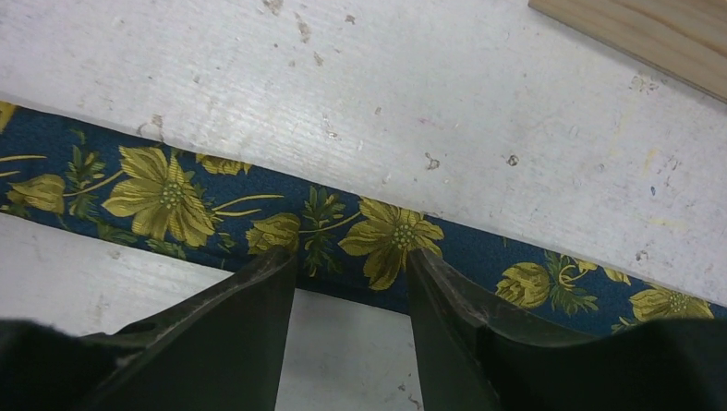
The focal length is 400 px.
What is the depth value of the spot at pixel (x=428, y=83)? Answer in a sentence.
Looking through the camera, the spot at pixel (x=428, y=83) is about 17.6cm away.

The spot at pixel (x=300, y=100) is how far from the camera? Answer in a sentence.
From the lens, the spot at pixel (x=300, y=100) is about 16.9cm away.

From the camera, how far is the spot at pixel (x=397, y=381)? Answer in a sentence.
The z-distance from the camera to the spot at pixel (x=397, y=381) is 17.5cm.

camera to the spot at pixel (x=77, y=230) distance pls
Answer in a sentence.
In camera coordinates, the spot at pixel (x=77, y=230) has a depth of 15.3cm.

What distance is the spot at pixel (x=1, y=223) from the camera at? Answer in a sentence.
The scene depth at the spot at pixel (x=1, y=223) is 15.5cm.

Between the spot at pixel (x=77, y=230) and the spot at pixel (x=1, y=223), what's the distance? Answer in a sentence.
The segment joining the spot at pixel (x=77, y=230) and the spot at pixel (x=1, y=223) has a length of 3.2cm.

Along the viewing direction, how far away is the spot at pixel (x=304, y=250)? Answer in a sentence.
Looking through the camera, the spot at pixel (x=304, y=250) is about 15.6cm away.

I'd like the distance from the camera to the spot at pixel (x=99, y=170). Answer in a sentence.
Looking through the camera, the spot at pixel (x=99, y=170) is about 14.7cm away.

